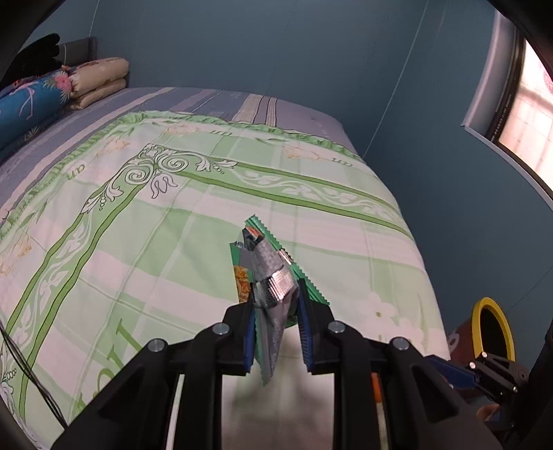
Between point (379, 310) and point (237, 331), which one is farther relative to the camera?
point (379, 310)

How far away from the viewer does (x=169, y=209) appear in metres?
0.316

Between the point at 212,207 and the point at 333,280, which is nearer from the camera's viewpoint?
the point at 333,280

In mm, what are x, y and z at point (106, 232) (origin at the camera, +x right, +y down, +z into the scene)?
(-264, -4, 252)

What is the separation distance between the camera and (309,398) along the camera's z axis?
0.175 meters

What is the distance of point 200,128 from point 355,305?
591mm

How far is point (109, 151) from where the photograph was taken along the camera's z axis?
38.5cm

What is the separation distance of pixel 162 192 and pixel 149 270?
0.528 ft

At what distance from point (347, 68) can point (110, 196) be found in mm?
1527

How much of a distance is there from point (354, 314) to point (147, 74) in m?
1.960

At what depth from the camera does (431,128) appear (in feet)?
2.531

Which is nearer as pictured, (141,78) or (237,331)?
(237,331)

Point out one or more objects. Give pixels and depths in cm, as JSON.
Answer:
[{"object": "crumpled green-and-silver foil snack wrapper", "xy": [272, 287], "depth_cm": 8.9}, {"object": "green floral-print bed sheet", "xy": [138, 225], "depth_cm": 28.0}]

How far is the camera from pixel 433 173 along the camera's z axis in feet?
2.508

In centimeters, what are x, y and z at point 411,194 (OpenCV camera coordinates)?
(69.6, -21.0, 92.0)

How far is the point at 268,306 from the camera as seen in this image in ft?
0.295

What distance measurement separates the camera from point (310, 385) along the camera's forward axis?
186 mm

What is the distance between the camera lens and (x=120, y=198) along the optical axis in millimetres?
304
